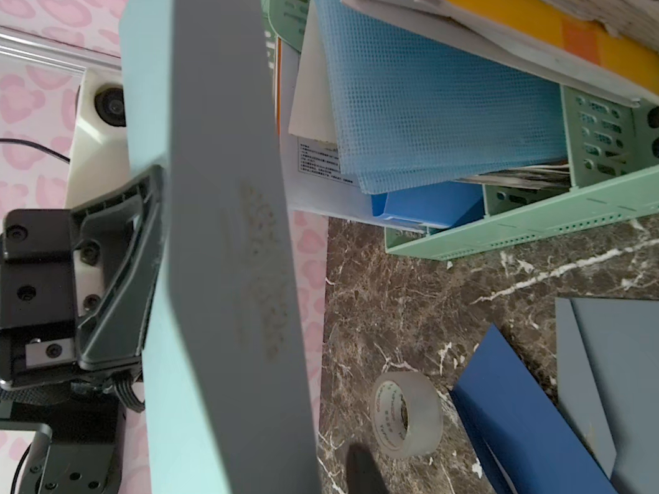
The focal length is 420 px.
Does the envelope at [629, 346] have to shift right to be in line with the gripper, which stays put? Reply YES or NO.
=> NO.
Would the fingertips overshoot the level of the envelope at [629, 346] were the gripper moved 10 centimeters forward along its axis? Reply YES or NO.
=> NO.
